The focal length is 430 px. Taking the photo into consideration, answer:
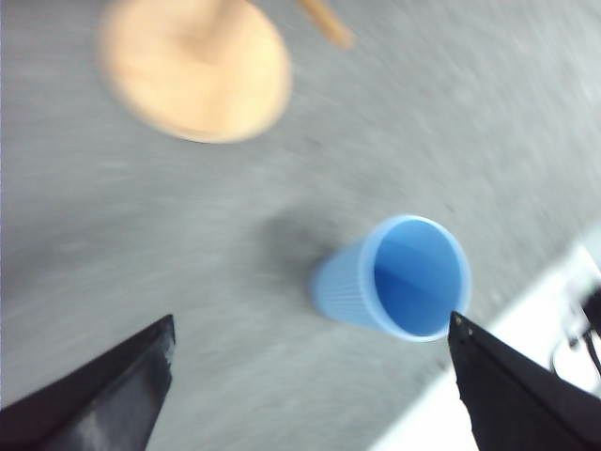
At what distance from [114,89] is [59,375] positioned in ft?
0.69

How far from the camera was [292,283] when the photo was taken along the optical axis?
35.7cm

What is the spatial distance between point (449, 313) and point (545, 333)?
0.813 ft

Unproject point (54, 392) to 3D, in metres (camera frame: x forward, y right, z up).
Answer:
(0.083, -0.050, -0.032)

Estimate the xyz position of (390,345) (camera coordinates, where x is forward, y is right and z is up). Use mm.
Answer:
(382, 69, -108)

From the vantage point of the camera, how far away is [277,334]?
34.1cm

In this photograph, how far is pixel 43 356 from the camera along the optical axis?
0.900 ft

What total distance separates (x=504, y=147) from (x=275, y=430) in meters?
0.40

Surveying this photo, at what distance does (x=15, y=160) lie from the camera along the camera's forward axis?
0.963 feet

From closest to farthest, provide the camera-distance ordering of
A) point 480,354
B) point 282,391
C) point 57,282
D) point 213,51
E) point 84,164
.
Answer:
point 480,354, point 57,282, point 84,164, point 282,391, point 213,51

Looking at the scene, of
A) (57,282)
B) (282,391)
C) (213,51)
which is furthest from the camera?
(213,51)

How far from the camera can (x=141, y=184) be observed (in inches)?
12.79

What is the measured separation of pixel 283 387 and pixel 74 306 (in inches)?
6.35

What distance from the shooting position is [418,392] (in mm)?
383

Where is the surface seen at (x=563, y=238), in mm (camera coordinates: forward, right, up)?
(514, 301, -16)

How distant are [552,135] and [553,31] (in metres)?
0.17

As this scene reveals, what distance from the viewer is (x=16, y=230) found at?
28.4cm

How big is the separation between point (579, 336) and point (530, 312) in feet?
0.26

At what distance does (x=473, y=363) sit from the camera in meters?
0.11

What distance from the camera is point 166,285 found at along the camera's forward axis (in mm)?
316

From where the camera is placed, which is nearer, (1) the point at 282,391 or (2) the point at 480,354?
(2) the point at 480,354

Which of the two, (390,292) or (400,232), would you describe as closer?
(400,232)

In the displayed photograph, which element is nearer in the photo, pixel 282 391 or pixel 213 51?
pixel 282 391
